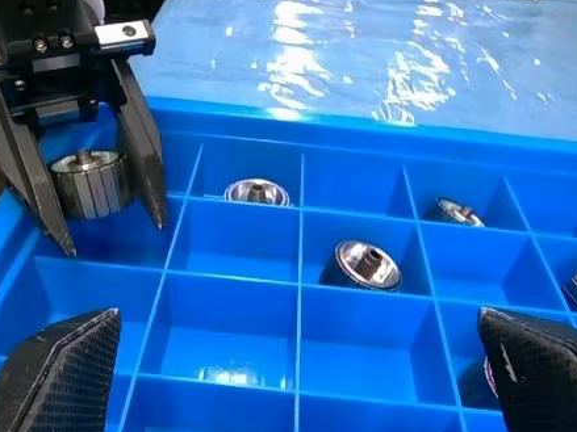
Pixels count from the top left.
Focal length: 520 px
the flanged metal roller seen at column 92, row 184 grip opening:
3.0 cm
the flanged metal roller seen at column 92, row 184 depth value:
20.6 cm
